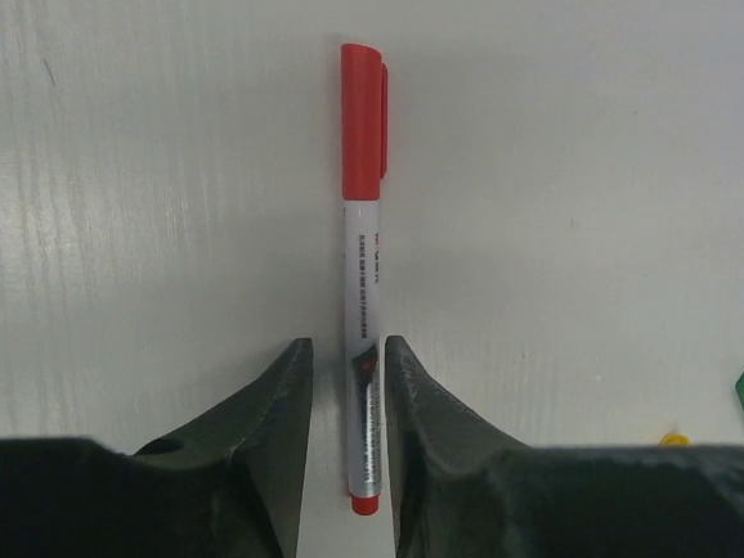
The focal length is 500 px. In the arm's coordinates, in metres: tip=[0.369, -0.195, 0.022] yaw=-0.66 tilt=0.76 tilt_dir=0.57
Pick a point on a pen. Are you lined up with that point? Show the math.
Pen: at (362, 68)
Where the gripper would land if lowered straight down: (347, 346)
Gap right in the image ≈ 0.003 m
Gap up in the image ≈ 0.078 m
Image right, in the arm's axes = (cos(yaw), sin(yaw)) = (cos(-0.66), sin(-0.66)) = (0.790, -0.613)
Image up, in the arm's axes = (-sin(yaw), cos(yaw)) = (0.613, 0.790)
Move = gap right × image right + gap up × image up = 0.003 × (0.790, -0.613) + 0.078 × (0.613, 0.790) = (0.050, 0.060) m
New position = tip + move = (0.369, -0.195) + (0.050, 0.060) = (0.419, -0.135) m
Distance to move = √(0.050² + 0.060²) = 0.078 m
Lined up (within 0.02 m)? 0.078 ≥ 0.02, so no
